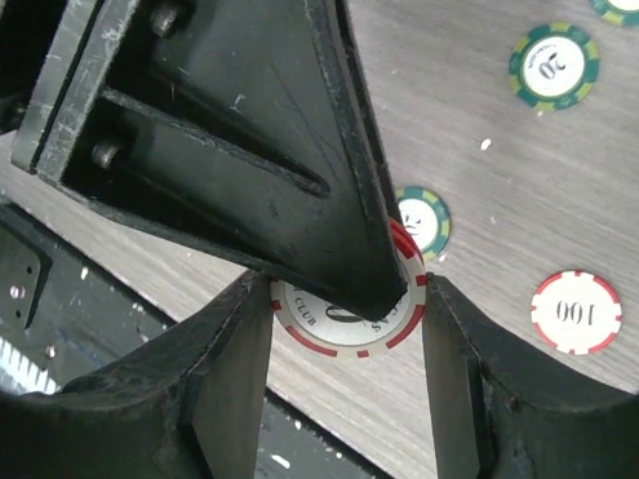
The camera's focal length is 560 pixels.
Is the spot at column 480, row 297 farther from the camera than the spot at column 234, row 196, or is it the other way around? the spot at column 480, row 297
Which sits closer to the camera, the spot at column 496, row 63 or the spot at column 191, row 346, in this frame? the spot at column 191, row 346
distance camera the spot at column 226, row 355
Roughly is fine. about 9 cm
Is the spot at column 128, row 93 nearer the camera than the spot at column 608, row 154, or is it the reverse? the spot at column 128, row 93
